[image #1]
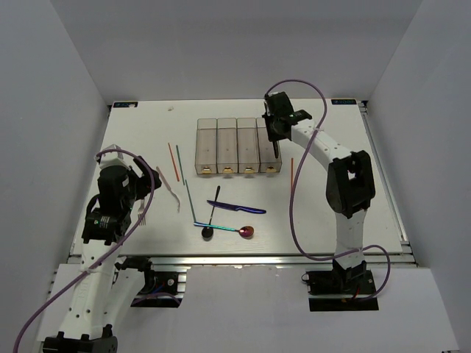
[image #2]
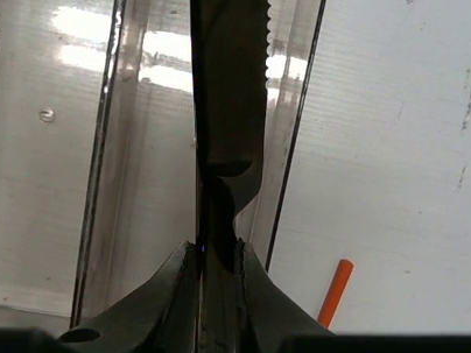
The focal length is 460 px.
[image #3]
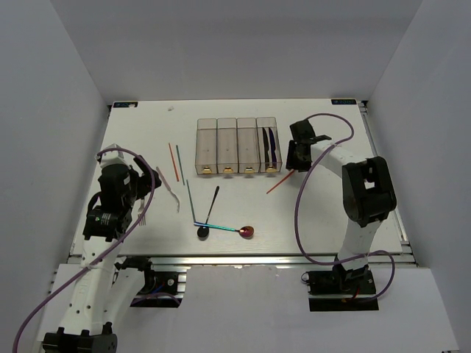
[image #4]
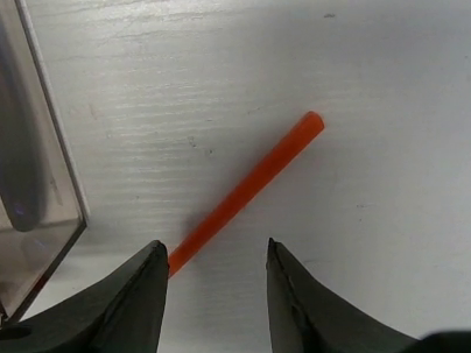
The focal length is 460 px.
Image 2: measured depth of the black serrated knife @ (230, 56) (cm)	11.5
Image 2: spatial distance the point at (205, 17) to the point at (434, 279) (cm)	22.3
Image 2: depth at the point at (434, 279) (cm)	26.6
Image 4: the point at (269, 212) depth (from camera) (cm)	16.5
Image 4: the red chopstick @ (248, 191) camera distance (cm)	16.2
